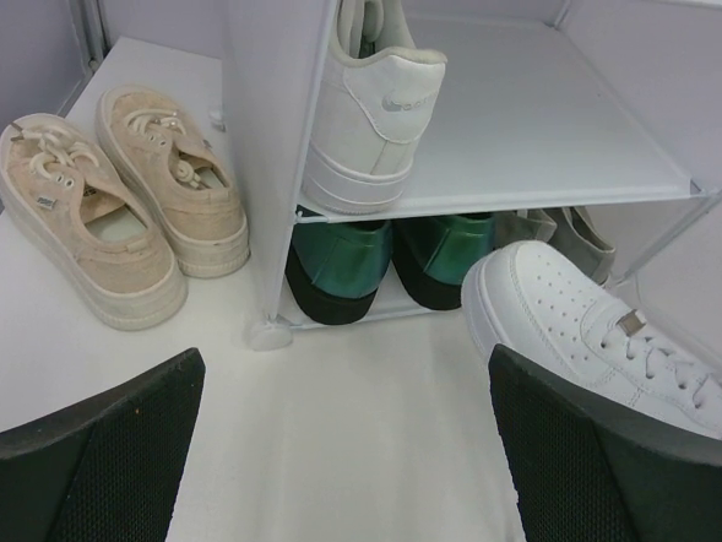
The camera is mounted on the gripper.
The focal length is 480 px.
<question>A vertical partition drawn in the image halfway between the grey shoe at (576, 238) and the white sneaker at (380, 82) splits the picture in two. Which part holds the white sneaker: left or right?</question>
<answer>left</answer>
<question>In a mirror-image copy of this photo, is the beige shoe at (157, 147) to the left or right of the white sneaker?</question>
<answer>right</answer>
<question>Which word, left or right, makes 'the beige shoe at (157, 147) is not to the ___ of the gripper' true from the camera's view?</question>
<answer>right</answer>
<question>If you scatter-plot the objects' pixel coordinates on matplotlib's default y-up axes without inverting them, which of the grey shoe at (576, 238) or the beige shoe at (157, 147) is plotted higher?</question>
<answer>the grey shoe</answer>
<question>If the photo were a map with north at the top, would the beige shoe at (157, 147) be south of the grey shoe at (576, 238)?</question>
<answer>no</answer>
